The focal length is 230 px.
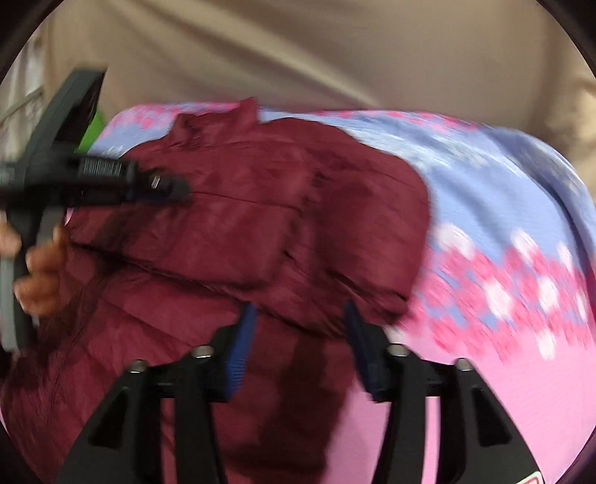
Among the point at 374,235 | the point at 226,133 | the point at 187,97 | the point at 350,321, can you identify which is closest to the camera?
the point at 350,321

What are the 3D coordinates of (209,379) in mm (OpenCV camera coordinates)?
(-29, 43, 62)

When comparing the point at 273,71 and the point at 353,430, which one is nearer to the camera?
the point at 353,430

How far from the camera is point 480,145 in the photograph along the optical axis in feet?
0.751

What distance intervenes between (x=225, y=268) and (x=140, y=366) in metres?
0.090

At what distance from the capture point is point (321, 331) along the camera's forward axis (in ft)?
0.439

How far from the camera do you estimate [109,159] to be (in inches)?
4.41

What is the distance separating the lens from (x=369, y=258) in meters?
0.138

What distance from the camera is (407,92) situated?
0.258 metres

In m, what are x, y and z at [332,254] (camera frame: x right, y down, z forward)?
(0.023, 0.004, 0.148)

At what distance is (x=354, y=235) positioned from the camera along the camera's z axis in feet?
0.481

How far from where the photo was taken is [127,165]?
126mm

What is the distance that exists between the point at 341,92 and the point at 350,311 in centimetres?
34.7

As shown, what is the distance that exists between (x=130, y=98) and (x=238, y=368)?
0.619 metres

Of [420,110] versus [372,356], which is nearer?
[372,356]

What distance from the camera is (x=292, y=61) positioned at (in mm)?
270

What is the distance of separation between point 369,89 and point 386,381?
0.370 metres
